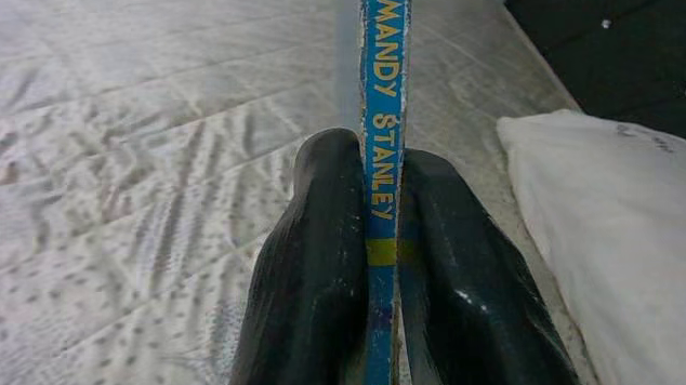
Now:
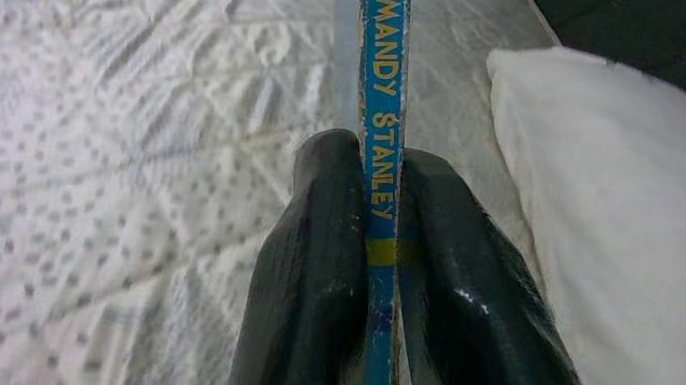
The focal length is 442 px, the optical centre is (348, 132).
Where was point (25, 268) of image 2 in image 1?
out of view
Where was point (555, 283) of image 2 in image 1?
out of view
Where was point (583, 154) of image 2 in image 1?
[623, 255]
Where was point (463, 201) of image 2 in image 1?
on the gripper
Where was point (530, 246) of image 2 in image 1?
[583, 348]
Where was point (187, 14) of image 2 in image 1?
[206, 164]
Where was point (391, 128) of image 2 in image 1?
moved
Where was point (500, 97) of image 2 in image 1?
[520, 176]
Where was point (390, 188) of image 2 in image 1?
moved
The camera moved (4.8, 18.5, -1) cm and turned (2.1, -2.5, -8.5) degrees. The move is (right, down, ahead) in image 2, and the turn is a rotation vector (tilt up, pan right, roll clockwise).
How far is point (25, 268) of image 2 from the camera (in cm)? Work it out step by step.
In image 1: out of view, so can't triangulate
Depth by eye ≈ 28.5 cm
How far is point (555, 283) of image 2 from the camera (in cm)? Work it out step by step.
In image 1: out of view, so can't triangulate
Depth by eye ≈ 43.9 cm
